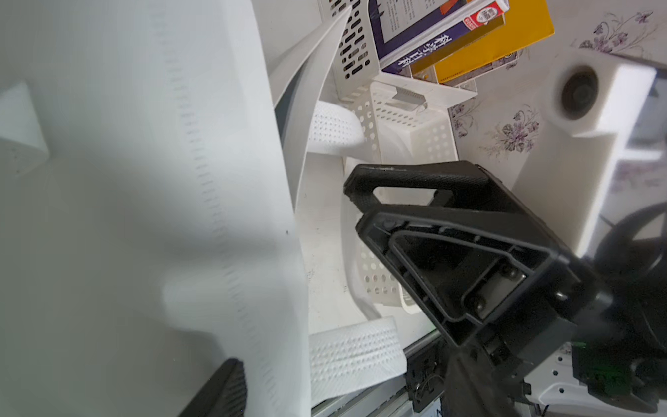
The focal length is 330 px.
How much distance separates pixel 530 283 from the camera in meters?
0.143

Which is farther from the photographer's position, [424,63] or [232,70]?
[424,63]

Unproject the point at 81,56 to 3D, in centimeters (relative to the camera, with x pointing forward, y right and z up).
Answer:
(8.0, -5.9, 3.4)

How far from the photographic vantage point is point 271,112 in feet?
0.316

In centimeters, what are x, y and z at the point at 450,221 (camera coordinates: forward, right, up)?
(14.8, 5.2, -0.5)

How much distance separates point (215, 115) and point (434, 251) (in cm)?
12.7

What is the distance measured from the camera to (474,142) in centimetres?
83.3

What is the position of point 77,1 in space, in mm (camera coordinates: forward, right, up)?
(76, -58, 45)

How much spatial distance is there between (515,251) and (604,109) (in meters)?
0.064

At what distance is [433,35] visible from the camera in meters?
0.417

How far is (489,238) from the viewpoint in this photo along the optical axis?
0.149 m

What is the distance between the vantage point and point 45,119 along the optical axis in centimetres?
9.0

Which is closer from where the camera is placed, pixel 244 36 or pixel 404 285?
pixel 244 36

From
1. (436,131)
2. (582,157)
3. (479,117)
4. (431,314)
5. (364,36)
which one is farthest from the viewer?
(479,117)

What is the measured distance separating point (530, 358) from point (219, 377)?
13.1 centimetres

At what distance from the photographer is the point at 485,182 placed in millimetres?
178

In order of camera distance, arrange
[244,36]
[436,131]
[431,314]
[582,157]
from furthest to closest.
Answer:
[436,131], [431,314], [582,157], [244,36]

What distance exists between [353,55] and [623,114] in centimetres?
42.5

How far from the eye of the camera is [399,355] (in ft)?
0.565

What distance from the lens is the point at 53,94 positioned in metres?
0.086

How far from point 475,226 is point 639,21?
2.496 feet

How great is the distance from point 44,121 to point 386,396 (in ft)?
1.672
